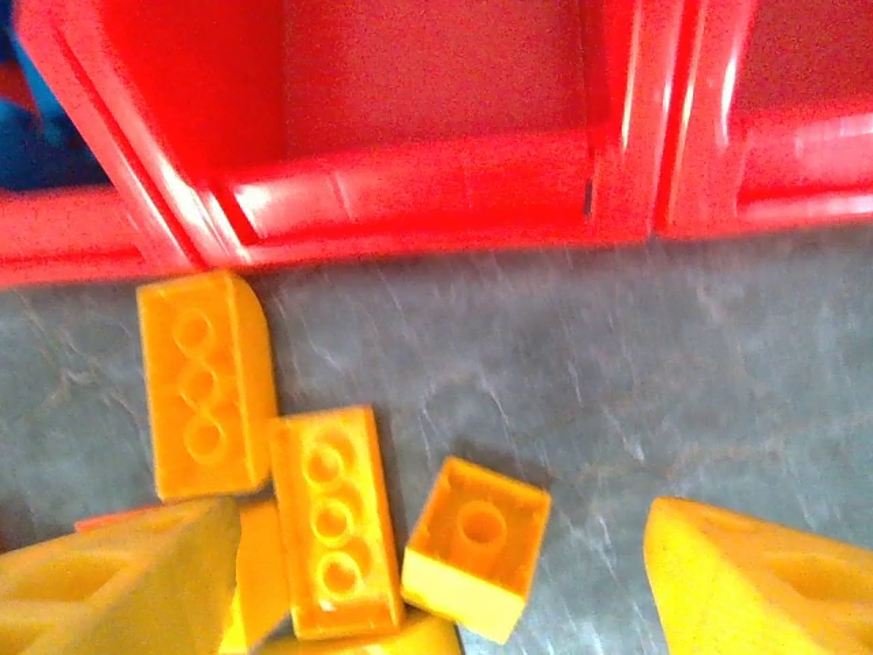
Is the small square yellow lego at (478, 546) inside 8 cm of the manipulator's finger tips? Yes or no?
yes

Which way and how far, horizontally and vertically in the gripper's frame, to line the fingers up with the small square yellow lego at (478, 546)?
0.9 cm right, 4.0 cm down

